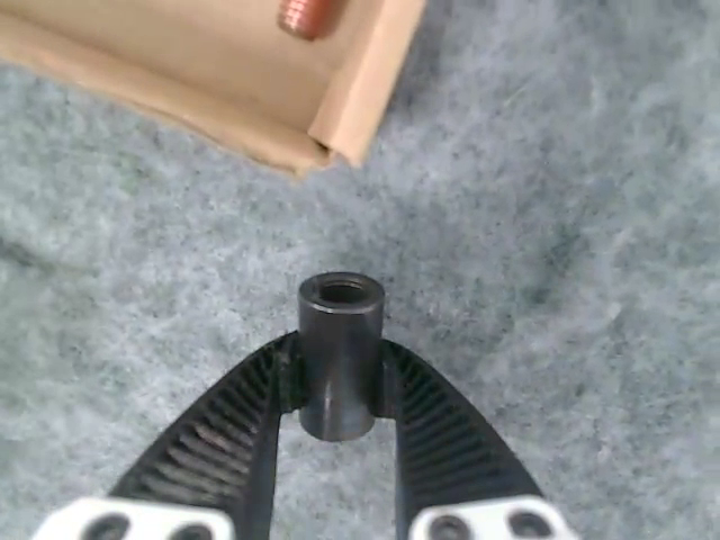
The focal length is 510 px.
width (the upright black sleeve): 0.7 inches
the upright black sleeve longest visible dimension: 1.5 inches
